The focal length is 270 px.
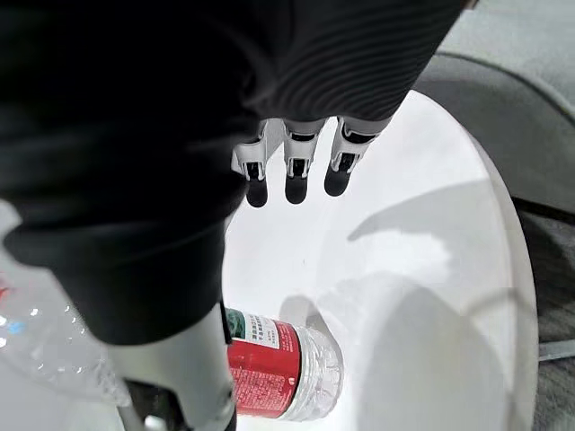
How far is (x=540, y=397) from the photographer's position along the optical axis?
48.4 cm

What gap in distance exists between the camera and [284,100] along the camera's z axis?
62mm

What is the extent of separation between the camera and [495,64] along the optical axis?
9.00 inches

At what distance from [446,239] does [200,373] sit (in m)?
0.145

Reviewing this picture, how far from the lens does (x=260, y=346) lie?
187mm

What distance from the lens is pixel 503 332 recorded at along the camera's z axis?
11.4cm

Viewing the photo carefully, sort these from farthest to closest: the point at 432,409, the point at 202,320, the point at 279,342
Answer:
the point at 279,342 → the point at 432,409 → the point at 202,320

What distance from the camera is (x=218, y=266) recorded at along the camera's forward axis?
0.065 m

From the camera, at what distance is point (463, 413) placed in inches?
4.67

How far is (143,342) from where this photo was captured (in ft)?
0.200

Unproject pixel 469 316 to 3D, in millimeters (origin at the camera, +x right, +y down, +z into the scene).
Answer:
(90, 43, 128)

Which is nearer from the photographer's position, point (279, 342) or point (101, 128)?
point (101, 128)

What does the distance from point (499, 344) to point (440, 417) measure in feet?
0.155

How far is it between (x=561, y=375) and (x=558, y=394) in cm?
3.3

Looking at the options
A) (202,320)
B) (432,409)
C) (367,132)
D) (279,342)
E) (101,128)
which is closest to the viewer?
(101,128)

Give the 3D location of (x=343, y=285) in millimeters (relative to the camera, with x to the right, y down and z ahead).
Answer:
(51, 48, 218)

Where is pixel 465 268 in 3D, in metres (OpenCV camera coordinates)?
(0.095, 0.021, 0.138)

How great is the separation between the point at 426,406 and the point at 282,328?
104 mm

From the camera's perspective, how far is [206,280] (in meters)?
0.062

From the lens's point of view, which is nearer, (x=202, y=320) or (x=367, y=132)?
(x=202, y=320)

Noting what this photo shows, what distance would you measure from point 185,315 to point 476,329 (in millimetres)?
130

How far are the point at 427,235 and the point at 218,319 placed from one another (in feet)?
0.470
